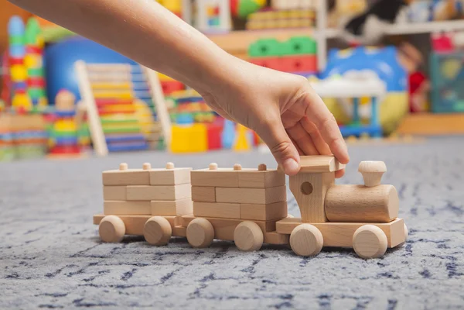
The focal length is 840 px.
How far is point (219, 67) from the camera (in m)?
0.911
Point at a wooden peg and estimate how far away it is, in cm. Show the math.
Position in the image: (372, 172)
Opposite edges: (368, 186), (375, 161)
Apparent span = √((375 − 368)² + (186 − 161)²) = 26 px
Physical span ≈ 2.9 cm
Depth = focal length × physical span ÷ apparent span = 840 × 2.9 ÷ 26 = 93.7 cm
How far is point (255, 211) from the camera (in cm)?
98.2
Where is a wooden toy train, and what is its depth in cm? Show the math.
Position in the image: (254, 207)
Opposite edges: (105, 202), (397, 211)
Apparent span = √((397 − 105)² + (211 − 202)²) = 292 px
Physical span ≈ 34.1 cm
Depth = focal length × physical span ÷ apparent span = 840 × 34.1 ÷ 292 = 98.1 cm
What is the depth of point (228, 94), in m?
0.920
